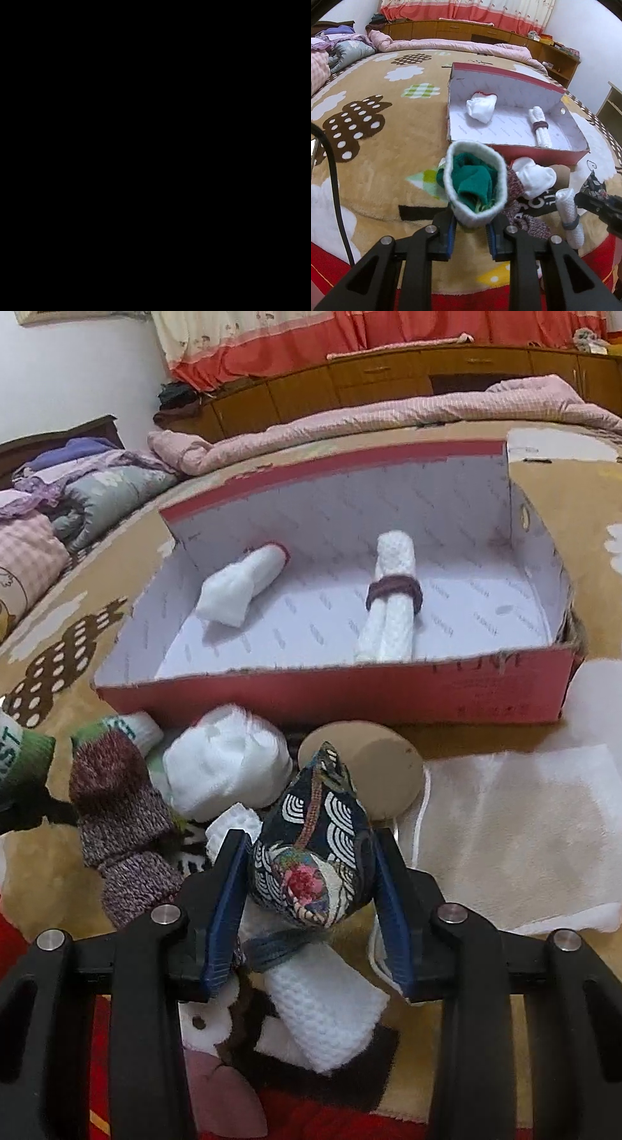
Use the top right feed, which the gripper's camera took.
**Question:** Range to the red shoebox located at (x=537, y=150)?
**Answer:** About 19.3 centimeters from the camera.

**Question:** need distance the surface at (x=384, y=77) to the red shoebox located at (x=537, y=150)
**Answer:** Looks like 55.7 centimeters.

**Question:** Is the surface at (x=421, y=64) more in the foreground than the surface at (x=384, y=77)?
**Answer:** nope

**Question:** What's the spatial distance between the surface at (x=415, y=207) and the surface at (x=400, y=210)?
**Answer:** Around 2.0 centimeters.

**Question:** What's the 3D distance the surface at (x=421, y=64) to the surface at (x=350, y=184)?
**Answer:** About 59.1 centimeters.

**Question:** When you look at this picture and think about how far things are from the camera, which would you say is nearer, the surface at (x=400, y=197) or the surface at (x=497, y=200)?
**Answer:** That's the surface at (x=497, y=200).

